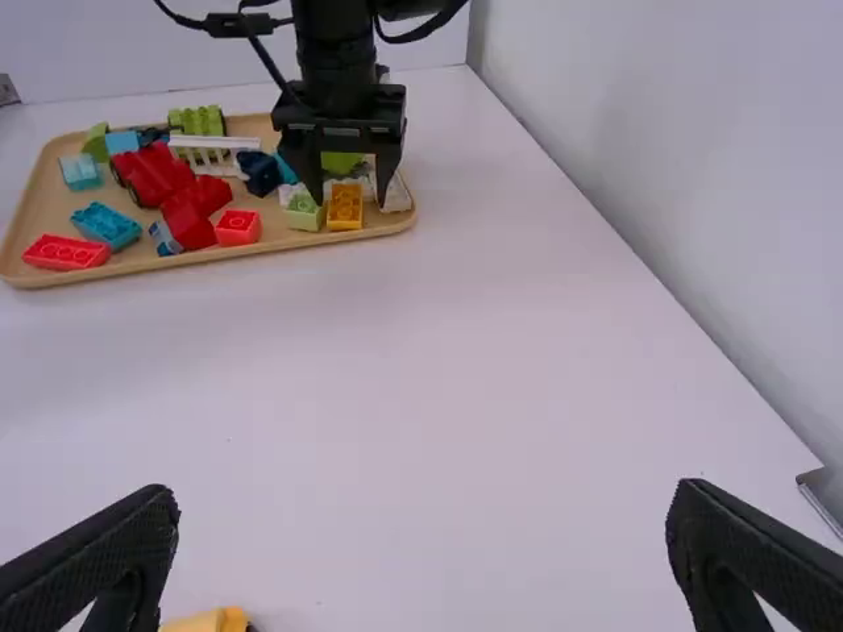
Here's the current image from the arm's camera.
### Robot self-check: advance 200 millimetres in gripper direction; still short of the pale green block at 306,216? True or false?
true

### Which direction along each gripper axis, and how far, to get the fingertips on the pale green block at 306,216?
left: 113 millimetres, down: 50 millimetres and forward: 411 millimetres

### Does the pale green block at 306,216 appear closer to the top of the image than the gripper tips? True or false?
true

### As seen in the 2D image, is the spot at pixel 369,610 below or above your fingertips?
below

